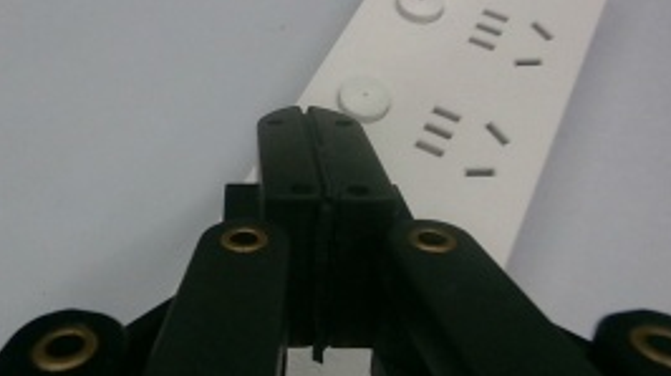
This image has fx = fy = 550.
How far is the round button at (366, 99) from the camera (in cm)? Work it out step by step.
True span: about 1.4 cm
Endpoints: (339, 99), (389, 99)
Span in the image = 389 - 339 = 50 px
Depth = focal length * true span / span in the image = 550 * 1.4 / 50 = 15.4 cm
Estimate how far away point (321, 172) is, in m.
0.09
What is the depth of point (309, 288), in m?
0.09
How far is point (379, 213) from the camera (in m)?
0.08
